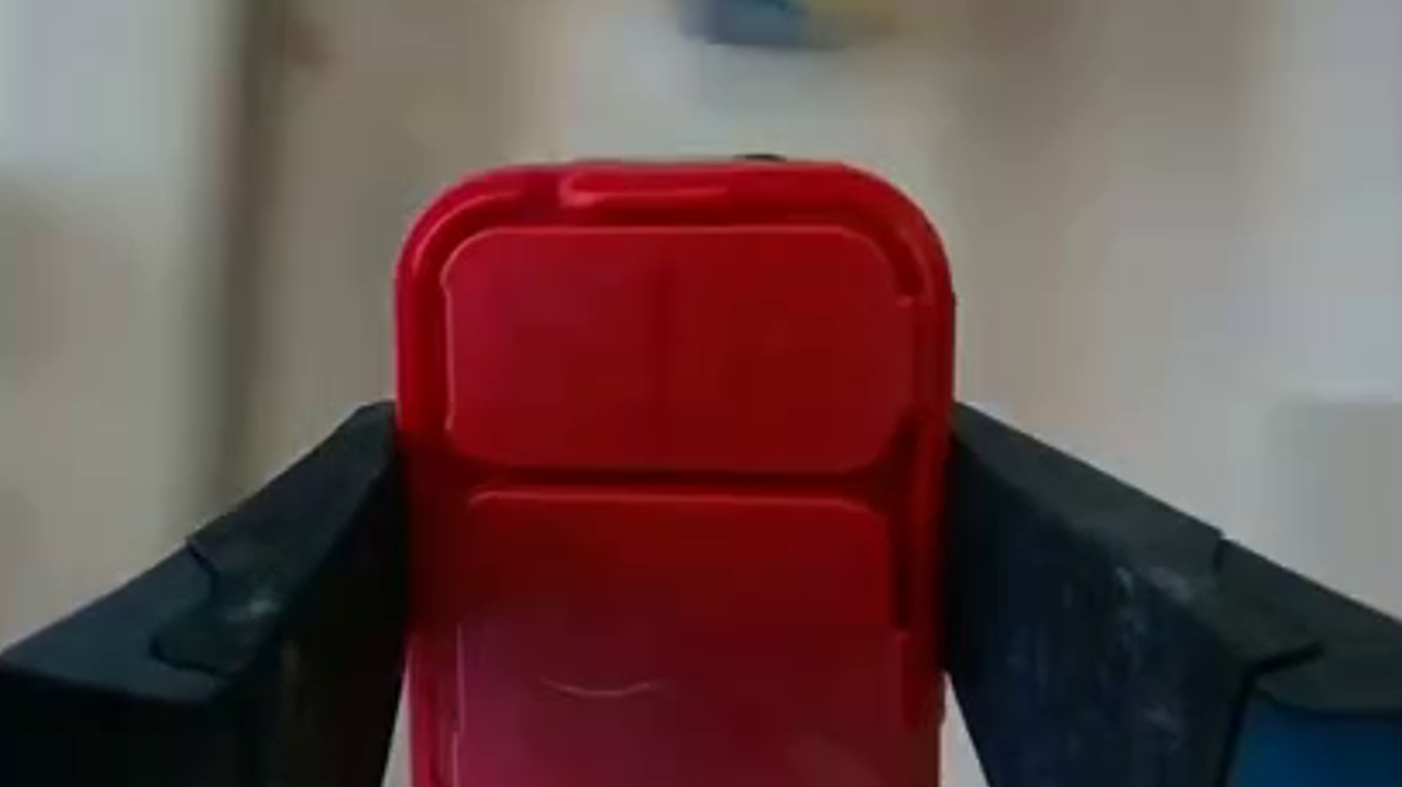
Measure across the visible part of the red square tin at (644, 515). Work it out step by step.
Real span ≈ 4.2 cm
Edge pixels: (410, 515), (943, 515)
Span in pixels = 943 - 410 = 533 px
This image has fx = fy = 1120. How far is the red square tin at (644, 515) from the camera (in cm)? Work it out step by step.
Distance = focal length * real span / span in pixels = 1120 * 4.2 / 533 = 8.8 cm
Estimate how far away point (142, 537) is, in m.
0.255
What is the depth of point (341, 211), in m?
0.300
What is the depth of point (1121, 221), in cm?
26.3
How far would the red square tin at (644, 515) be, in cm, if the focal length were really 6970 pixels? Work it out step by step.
Distance = focal length * real span / span in pixels = 6970 * 4.2 / 533 = 54.9 cm
